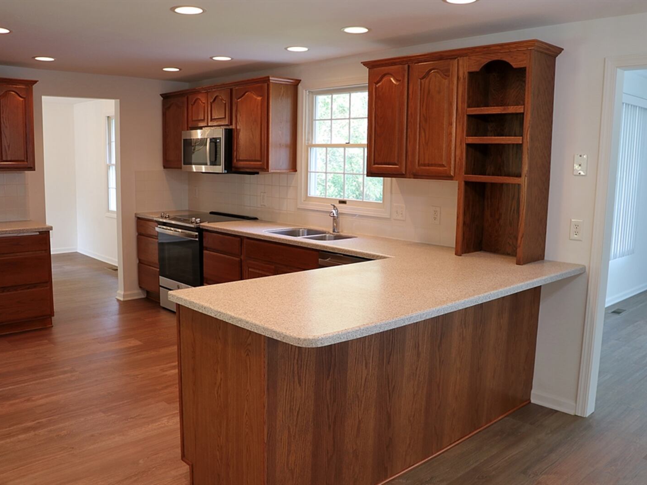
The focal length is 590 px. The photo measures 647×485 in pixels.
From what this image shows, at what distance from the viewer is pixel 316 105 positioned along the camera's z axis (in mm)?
4976

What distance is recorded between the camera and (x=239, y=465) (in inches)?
91.1

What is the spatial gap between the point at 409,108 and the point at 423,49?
57cm

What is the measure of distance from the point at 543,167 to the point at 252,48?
220 centimetres

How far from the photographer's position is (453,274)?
303 cm

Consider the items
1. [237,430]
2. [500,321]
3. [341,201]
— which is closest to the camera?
[237,430]

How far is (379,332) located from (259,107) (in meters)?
3.10

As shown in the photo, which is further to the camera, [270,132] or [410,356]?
[270,132]

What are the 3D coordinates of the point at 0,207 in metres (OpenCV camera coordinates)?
(-2.91, -0.31, 5.24)

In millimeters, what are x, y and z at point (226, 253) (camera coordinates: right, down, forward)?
(-810, 89, 4863)

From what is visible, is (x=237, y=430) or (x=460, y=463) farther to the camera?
(x=460, y=463)

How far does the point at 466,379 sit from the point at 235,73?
373 cm

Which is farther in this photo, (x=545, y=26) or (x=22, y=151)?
(x=22, y=151)

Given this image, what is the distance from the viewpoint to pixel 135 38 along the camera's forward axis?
3879 millimetres

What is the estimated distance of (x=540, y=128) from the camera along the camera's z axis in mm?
3313

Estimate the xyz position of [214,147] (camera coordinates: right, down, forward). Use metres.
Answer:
(-0.99, -0.87, 5.32)

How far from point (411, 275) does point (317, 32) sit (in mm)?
1696

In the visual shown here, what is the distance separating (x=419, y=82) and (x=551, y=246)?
127cm

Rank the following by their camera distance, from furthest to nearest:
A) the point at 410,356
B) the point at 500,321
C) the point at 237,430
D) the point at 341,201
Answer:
the point at 341,201 > the point at 500,321 > the point at 410,356 > the point at 237,430

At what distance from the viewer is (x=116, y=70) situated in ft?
17.6

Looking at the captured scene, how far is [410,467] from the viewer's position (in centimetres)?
284

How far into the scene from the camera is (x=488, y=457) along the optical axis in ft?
9.71

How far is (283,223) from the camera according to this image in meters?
5.31
